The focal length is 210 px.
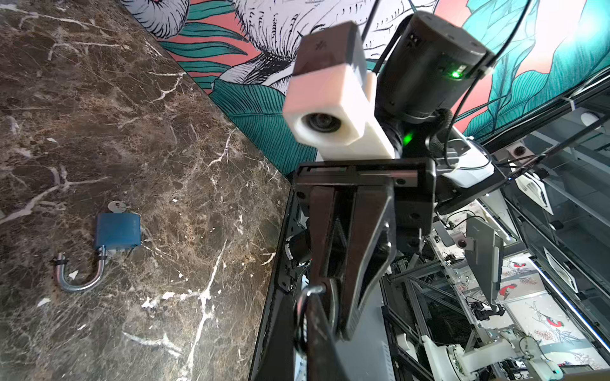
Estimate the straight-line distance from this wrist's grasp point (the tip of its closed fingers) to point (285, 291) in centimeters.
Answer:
38.0

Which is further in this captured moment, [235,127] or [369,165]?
[235,127]

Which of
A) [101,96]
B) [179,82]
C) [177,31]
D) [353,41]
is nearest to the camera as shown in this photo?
[353,41]

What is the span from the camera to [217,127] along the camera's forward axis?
1.788 feet

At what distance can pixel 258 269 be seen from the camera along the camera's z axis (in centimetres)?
42.3

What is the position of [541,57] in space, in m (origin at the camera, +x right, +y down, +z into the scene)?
(0.599, -0.290, 0.527)

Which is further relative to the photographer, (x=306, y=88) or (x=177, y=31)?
(x=177, y=31)

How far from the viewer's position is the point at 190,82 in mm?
548

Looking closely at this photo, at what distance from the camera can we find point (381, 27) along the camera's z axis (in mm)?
520

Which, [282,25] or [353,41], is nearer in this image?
[353,41]

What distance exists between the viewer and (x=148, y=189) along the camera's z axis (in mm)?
333

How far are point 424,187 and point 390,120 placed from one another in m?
0.075

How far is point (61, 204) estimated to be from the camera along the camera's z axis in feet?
0.811

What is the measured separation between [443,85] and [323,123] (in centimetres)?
11.5

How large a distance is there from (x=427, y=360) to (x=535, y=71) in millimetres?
951

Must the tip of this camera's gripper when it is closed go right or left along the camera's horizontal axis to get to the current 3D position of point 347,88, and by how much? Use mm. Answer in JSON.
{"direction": "right", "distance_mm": 21}

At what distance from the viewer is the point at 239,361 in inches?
12.32

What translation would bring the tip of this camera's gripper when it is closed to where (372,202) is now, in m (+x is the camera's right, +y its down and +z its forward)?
(0.046, -0.040, 0.037)

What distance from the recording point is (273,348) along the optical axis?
0.065 meters

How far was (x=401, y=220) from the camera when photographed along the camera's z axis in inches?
6.17

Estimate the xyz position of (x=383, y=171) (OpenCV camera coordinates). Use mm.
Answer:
(59, -8, 150)

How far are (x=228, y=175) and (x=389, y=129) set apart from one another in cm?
38.5

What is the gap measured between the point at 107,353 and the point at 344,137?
30.7 centimetres

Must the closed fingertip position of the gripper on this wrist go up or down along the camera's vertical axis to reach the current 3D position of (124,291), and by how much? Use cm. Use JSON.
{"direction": "down", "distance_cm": 6.8}

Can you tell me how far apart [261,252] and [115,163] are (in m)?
0.285

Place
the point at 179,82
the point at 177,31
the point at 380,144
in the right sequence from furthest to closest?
1. the point at 177,31
2. the point at 179,82
3. the point at 380,144

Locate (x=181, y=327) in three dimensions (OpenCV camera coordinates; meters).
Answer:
(-0.152, 0.175, 0.279)
